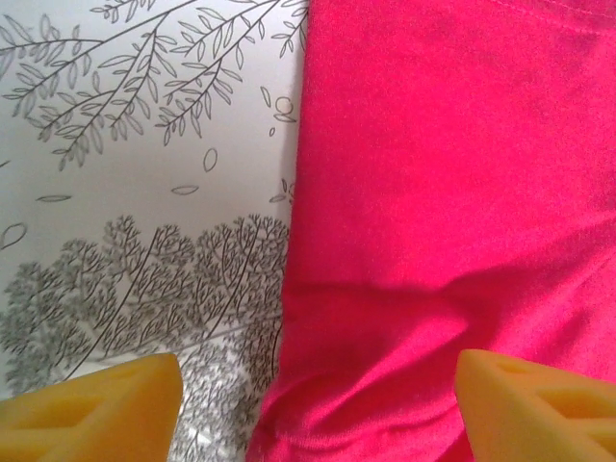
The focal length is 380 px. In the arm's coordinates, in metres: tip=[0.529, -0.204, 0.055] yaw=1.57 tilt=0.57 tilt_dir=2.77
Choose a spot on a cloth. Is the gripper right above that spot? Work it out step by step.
Cloth: at (454, 220)
Going straight down, the gripper lands at: (301, 348)
Error right in the image ≈ 0.057 m
Error up in the image ≈ 0.041 m
Image right, in the arm's axes = (cos(yaw), sin(yaw)) = (cos(1.57), sin(1.57)) = (0.001, 1.000)
Image up, in the arm's axes = (-sin(yaw), cos(yaw)) = (-1.000, 0.001)
Move = error right × image right + error up × image up = 0.057 × (0.001, 1.000) + 0.041 × (-1.000, 0.001) = (-0.041, 0.057) m
Goal = tip + move = (0.529, -0.204) + (-0.041, 0.057) = (0.488, -0.147) m
Length of the move = √((-0.041)² + 0.057²) = 0.070 m
Lined up (within 0.02 m)? 0.070 ≥ 0.02, so no
